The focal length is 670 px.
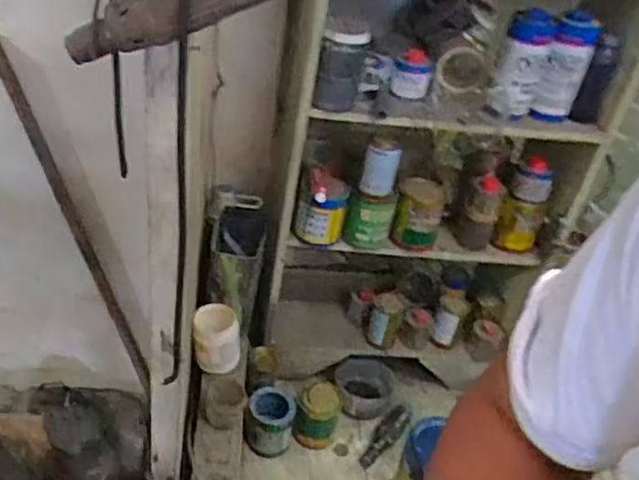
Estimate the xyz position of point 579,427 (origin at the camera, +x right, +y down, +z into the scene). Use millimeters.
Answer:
(130, 95, 364)

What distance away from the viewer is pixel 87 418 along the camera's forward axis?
139.6 centimetres

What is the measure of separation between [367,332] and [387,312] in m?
0.10

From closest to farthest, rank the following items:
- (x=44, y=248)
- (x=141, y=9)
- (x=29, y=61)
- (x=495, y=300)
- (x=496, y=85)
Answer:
1. (x=141, y=9)
2. (x=29, y=61)
3. (x=44, y=248)
4. (x=496, y=85)
5. (x=495, y=300)

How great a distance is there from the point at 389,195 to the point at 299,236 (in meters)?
0.23

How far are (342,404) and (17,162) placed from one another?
1078 mm

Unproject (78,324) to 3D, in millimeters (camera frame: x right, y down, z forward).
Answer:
(-493, 174, 1324)

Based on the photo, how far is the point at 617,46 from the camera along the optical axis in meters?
1.41

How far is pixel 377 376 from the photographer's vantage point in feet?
6.07

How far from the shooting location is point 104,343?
134.6 centimetres

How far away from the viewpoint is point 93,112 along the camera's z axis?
1111mm

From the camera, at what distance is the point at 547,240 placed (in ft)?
5.60

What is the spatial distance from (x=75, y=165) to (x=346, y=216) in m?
0.62

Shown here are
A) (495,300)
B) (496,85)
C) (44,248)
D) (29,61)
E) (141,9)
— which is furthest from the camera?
(495,300)

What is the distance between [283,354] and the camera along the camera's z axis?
180.7 centimetres

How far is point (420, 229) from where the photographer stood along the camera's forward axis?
5.296 ft

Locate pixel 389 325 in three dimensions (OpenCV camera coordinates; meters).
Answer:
(0.173, 0.220, 1.775)

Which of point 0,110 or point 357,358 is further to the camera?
point 357,358

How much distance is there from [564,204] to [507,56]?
1.395ft

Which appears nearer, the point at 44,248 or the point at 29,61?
the point at 29,61

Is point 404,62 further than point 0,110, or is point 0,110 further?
point 404,62

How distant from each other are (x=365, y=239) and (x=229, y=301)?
0.35 m

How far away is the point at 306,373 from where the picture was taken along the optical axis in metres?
1.84
